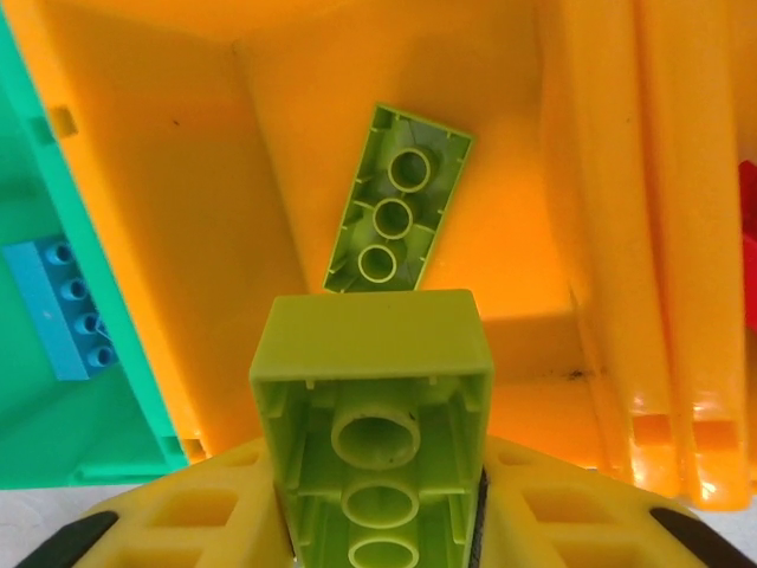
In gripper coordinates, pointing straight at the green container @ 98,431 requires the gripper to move down.
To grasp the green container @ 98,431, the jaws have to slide left.
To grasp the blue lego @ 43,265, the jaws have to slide left.
